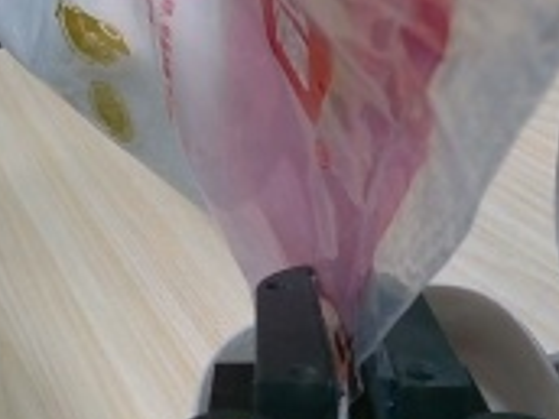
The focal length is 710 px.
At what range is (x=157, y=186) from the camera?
1.255ft

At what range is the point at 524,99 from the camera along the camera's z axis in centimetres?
7.7

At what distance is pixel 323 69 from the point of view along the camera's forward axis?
0.092m

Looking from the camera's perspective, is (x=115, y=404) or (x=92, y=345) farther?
(x=92, y=345)

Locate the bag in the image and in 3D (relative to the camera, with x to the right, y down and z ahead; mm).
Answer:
(300, 73), at (3, -18, 96)

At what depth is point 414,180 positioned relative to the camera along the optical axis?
0.277 feet

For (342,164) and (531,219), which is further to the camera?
(531,219)

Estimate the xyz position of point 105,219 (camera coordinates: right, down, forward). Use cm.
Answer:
(-9.1, 0.6, 37.1)

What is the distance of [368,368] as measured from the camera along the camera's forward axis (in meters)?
0.089

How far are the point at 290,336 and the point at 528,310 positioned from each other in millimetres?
210

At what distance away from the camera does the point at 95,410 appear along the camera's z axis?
0.914ft

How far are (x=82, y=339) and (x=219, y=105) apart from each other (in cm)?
20.8

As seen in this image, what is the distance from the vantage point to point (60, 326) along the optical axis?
0.319 meters

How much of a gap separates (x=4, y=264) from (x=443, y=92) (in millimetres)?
325

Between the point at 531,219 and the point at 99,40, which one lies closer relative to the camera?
the point at 99,40

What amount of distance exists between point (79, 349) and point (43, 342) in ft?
0.066

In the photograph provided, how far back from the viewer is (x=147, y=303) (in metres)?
0.319

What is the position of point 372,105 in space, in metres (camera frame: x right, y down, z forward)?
(0.011, -0.012, 0.086)
